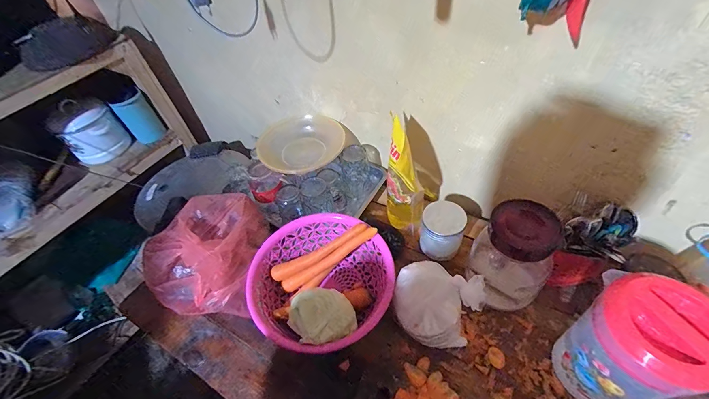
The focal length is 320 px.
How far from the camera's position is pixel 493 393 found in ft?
1.743

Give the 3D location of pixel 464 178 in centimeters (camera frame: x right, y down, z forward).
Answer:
(25.4, -4.9, 74.3)

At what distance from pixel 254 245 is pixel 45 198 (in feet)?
2.873

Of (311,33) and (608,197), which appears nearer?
(608,197)

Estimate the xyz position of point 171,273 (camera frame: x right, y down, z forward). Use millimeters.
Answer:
(-378, 153, 664)

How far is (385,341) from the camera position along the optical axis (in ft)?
1.903

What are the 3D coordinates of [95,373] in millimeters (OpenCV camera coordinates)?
(-1070, 717, 1326)

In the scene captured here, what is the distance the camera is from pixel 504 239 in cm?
51.9

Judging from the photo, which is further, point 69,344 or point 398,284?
point 69,344

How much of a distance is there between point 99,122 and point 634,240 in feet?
4.712

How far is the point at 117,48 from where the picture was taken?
107.9cm

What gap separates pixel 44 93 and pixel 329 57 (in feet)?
3.004

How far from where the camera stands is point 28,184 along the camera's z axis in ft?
3.517

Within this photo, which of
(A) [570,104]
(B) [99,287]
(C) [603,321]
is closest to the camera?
(C) [603,321]

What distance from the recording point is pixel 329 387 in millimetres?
564

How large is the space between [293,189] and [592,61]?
59.7 cm

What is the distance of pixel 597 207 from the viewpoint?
0.588 meters

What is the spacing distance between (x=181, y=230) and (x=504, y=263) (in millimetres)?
672

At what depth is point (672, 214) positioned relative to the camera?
1.787ft

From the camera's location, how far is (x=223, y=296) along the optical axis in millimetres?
579

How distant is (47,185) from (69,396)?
0.844 m

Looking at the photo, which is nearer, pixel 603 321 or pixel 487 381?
pixel 603 321

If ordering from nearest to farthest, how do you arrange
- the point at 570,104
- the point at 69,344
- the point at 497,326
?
the point at 570,104 → the point at 497,326 → the point at 69,344
